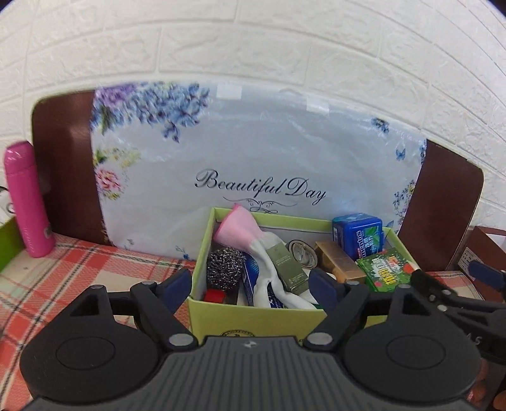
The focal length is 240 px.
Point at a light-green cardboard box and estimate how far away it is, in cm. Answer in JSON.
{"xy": [253, 319], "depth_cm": 18.7}
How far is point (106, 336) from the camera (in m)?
0.054
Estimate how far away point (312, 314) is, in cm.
18.3
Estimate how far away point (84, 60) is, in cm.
22.4
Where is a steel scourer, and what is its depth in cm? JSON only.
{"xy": [225, 267], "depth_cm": 24.5}
